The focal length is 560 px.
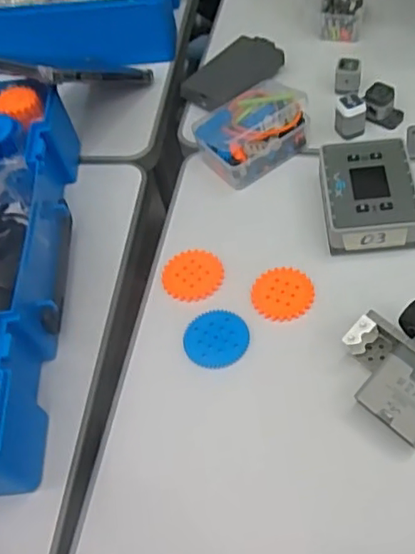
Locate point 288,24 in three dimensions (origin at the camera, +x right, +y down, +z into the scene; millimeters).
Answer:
(97, -280, 683)

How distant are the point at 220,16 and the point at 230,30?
37mm

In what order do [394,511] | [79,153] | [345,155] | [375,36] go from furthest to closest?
[375,36] → [79,153] → [345,155] → [394,511]

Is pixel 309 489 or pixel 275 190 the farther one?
pixel 275 190

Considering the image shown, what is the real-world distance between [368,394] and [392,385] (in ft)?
0.059

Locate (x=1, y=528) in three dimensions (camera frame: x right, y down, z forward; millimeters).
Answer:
(-140, 174, 384)

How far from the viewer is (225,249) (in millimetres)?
492

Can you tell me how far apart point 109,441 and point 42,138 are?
26.6 centimetres

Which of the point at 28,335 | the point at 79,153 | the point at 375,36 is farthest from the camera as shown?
the point at 375,36

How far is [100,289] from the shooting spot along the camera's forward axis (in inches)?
19.27

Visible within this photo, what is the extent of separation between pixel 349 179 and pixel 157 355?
8.58 inches

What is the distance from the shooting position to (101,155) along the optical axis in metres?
0.601

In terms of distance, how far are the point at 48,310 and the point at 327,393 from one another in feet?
0.710

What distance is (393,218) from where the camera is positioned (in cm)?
44.6

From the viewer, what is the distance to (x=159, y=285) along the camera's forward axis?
48.3 centimetres

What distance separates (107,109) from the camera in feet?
2.089

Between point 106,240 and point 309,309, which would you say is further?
point 106,240

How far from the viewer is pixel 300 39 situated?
66.3 centimetres

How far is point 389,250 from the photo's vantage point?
0.463 metres

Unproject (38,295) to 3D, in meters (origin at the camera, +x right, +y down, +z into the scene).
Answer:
(-0.122, 0.018, 0.442)

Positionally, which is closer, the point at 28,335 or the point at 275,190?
the point at 28,335

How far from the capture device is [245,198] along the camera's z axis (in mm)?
526
